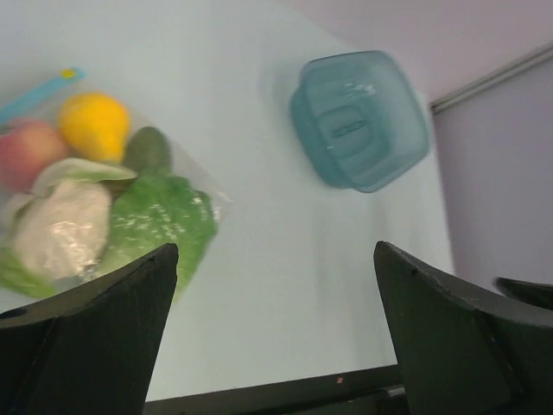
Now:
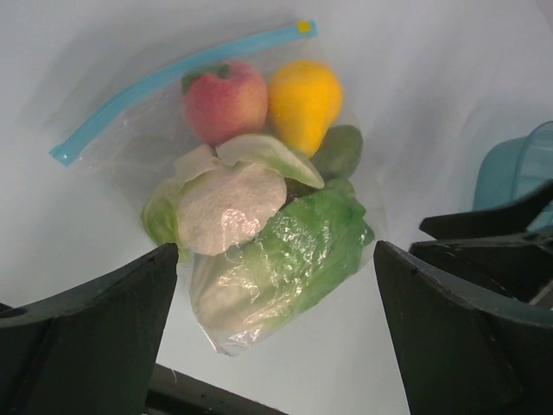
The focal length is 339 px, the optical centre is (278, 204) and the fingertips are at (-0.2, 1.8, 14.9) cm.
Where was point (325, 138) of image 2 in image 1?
[129, 144]
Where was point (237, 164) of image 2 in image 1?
[49, 190]
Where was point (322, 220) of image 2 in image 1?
[150, 200]
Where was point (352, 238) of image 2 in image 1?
[187, 204]
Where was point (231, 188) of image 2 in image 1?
[50, 208]
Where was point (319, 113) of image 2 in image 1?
[108, 127]
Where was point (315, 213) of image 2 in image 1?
[141, 197]
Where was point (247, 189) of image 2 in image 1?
[67, 203]
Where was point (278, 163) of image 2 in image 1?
[85, 174]
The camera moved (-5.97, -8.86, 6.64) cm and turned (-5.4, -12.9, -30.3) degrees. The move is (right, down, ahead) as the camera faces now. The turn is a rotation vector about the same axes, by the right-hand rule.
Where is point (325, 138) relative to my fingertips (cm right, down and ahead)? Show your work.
Same point in image 1: (129, 144)
Lens distortion: small
Corrected for the turn = (129, 144) rotated by (5.4, 12.9, 30.3) degrees = (263, 70)
Disparity in y = 70 - 138 = -68 px
Pixels from centre = 70 - 204 = -134 px
Depth = (focal length · move down - pixels from centre · move ahead) / disparity = (339 · (-8.86) - (-134) · 6.64) / (-68) = (-3003.54 - (-889.76)) / (-68) = -2113.78 / (-68) = 31.1 cm
Right of the camera = (x - centre x) · depth / focal length = (325 - 278) · 31.1 / 339 = 4.3 cm
Down from the camera = (y - centre y) · depth / focal length = (138 - 204) · 31.1 / 339 = -6.1 cm
From the fingertips = (right, down, depth) - fingertips = (4.3, -6.1, 31.1) - (-0.2, 1.8, 14.9) = (4.5, -7.9, 16.2) cm
Between the fingers? no
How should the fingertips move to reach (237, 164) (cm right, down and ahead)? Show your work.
Same point in image 1: (49, 190)
Lens distortion: small
Corrected for the turn = (49, 190) rotated by (5.4, 12.9, 30.3) degrees = (182, 76)
Disparity in y = 76 - 164 = -88 px
Pixels from centre = 76 - 204 = -128 px
Depth = (focal length · move down - pixels from centre · move ahead) / disparity = (339 · (-8.86) - (-128) · 6.64) / (-88) = (-3003.54 - (-849.92)) / (-88) = -2153.62 / (-88) = 24.5 cm
Right of the camera = (x - centre x) · depth / focal length = (237 - 278) · 24.5 / 339 = -3.0 cm
Down from the camera = (y - centre y) · depth / focal length = (164 - 204) · 24.5 / 339 = -2.9 cm
From the fingertips = (right, down, depth) - fingertips = (-3.0, -2.9, 24.5) - (-0.2, 1.8, 14.9) = (-2.8, -4.7, 9.6) cm
Between the fingers? no
